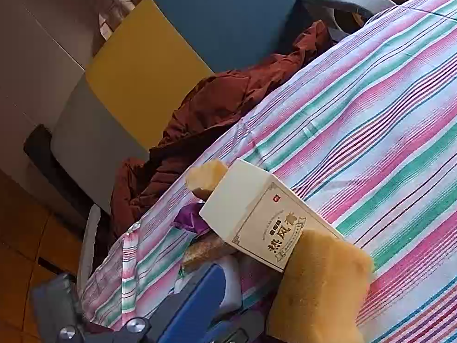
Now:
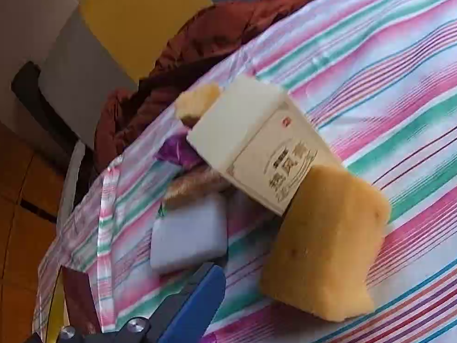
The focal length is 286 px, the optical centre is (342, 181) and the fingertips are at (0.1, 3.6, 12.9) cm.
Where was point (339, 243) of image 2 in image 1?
[324, 292]
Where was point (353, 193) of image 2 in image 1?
[332, 252]
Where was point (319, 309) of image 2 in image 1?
out of view
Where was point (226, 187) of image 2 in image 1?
[235, 251]
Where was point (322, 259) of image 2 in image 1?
[312, 306]
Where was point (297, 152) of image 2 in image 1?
[288, 220]
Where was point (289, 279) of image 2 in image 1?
[288, 322]
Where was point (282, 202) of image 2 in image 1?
[281, 261]
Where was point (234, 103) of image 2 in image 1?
[232, 186]
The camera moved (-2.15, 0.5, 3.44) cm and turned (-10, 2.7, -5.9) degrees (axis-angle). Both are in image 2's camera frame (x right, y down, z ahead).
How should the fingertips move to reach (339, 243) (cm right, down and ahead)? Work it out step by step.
In image 1: (324, 292)
Lens distortion: small
Without the rotation = (324, 292) rotated by (10, -2.7, 5.9) degrees = (303, 235)
Parallax in x = 303 − 339 = -36 px
Pixels from centre = 303 − 342 = -39 px
Depth = (focal length × move right − pixels from centre × move ahead) ÷ parallax = (286 × (-2.15) − (-39) × 3.44) ÷ (-36) = (-614.9 − (-134.16)) ÷ (-36) = -480.74 ÷ (-36) = 13.4 cm
Right of the camera = (x − centre x) × depth ÷ focal length = (339 − 342) × 13.4 ÷ 286 = -0.1 cm
Down from the camera = (y − centre y) × depth ÷ focal length = (243 − 181) × 13.4 ÷ 286 = 2.9 cm
From the fingertips = (right, down, depth) − fingertips = (-0.1, 2.9, 13.4) − (0.1, 3.6, 12.9) = (-0.2, -0.7, 0.5) cm
Would closing now pinch that exact spot? maybe
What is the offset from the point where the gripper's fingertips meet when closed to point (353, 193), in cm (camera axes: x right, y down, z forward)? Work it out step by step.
In image 1: (332, 252)
Lens distortion: small
Without the rotation = (332, 252) rotated by (10, -2.7, 5.9) degrees = (314, 199)
Parallax in x = 314 − 353 = -39 px
Pixels from centre = 314 − 342 = -28 px
Depth = (focal length × move right − pixels from centre × move ahead) ÷ parallax = (286 × (-2.15) − (-28) × 3.44) ÷ (-39) = (-614.9 − (-96.32)) ÷ (-39) = -518.58 ÷ (-39) = 13.3 cm
Right of the camera = (x − centre x) × depth ÷ focal length = (353 − 342) × 13.3 ÷ 286 = 0.5 cm
Down from the camera = (y − centre y) × depth ÷ focal length = (193 − 181) × 13.3 ÷ 286 = 0.6 cm
From the fingertips = (right, down, depth) − fingertips = (0.5, 0.6, 13.3) − (0.1, 3.6, 12.9) = (0.4, -3.0, 0.4) cm
Would closing now pinch that exact spot? no
